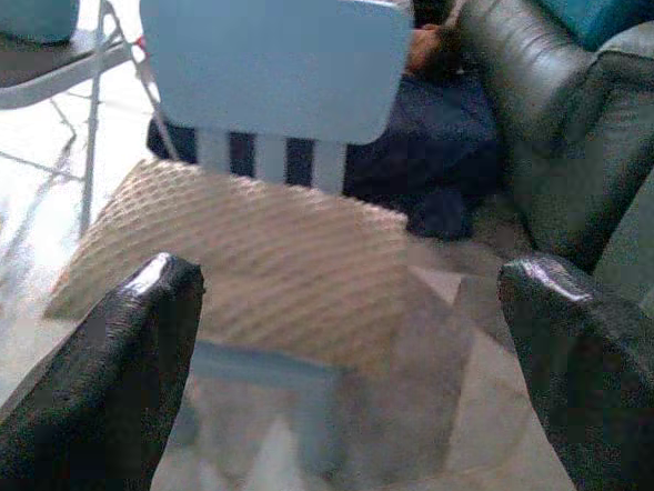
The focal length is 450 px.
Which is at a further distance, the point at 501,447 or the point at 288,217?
the point at 501,447

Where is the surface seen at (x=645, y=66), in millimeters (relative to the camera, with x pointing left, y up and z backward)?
(-529, 298, -758)

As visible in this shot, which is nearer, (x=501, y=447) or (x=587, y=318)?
(x=587, y=318)

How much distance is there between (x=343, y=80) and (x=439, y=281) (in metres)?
0.594

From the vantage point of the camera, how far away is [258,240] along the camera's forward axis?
0.558 metres

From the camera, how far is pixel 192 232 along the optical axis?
0.563 m

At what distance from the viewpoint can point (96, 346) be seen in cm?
6.4

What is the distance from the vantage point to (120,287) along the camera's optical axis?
80 mm

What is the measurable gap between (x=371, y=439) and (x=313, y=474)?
0.391 feet

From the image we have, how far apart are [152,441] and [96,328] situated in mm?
23

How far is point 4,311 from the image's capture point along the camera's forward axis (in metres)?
0.932

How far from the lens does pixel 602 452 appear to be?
0.071 meters

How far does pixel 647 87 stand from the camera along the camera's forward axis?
0.767m

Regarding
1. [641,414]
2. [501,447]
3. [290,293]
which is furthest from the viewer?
[501,447]

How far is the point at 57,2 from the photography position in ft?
2.957

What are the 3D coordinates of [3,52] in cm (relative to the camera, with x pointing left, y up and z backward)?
(65.6, 39.1, -90.3)

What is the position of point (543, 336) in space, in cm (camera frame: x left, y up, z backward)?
(-4.1, -1.7, -8.6)

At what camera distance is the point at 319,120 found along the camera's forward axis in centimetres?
63.4

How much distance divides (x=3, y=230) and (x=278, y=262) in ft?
3.036

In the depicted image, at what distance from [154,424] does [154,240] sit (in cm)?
51.2

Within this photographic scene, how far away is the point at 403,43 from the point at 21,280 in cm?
94.5

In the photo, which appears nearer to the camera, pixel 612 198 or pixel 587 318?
pixel 587 318

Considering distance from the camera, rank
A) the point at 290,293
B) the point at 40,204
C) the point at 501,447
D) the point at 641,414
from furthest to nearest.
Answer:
1. the point at 40,204
2. the point at 501,447
3. the point at 290,293
4. the point at 641,414
